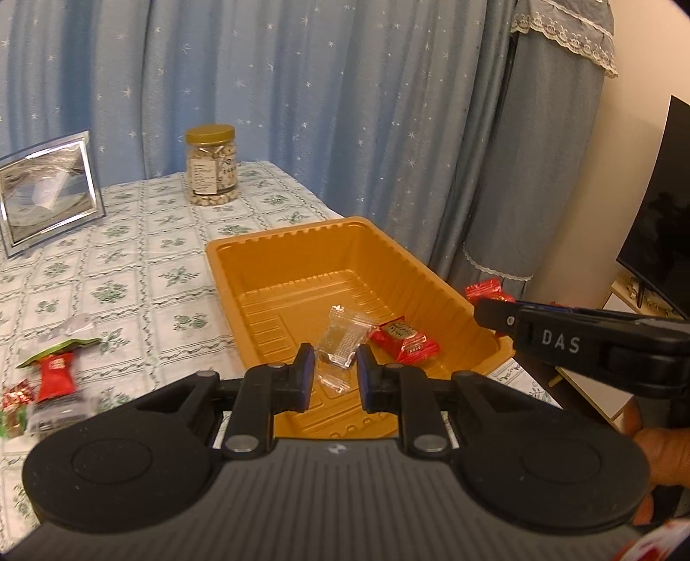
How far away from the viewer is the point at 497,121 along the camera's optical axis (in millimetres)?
1084

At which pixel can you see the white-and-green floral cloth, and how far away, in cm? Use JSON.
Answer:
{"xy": [129, 258], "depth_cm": 40.3}

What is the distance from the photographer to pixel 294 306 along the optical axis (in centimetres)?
37.3

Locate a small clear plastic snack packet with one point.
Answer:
[342,340]

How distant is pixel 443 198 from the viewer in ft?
4.194

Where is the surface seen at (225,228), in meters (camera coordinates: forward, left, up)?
(0.497, 0.178, 0.072)

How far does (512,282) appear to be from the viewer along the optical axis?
126.8 cm

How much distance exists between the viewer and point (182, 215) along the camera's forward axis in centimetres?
52.5

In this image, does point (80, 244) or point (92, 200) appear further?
point (92, 200)

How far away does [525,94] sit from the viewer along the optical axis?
88.3cm

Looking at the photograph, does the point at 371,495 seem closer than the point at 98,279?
Yes

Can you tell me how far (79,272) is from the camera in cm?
35.9

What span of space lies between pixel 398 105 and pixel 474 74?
14.44 inches

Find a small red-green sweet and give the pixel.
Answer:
(15, 395)

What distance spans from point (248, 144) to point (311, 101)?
0.821 feet

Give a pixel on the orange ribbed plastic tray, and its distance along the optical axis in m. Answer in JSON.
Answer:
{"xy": [276, 250], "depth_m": 0.383}

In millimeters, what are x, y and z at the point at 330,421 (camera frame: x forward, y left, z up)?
(258, 5, -128)

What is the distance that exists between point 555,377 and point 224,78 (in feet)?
5.722

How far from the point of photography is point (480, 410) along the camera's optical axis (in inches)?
2.77

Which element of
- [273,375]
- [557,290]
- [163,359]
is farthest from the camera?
[557,290]

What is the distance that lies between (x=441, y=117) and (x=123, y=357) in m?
1.259
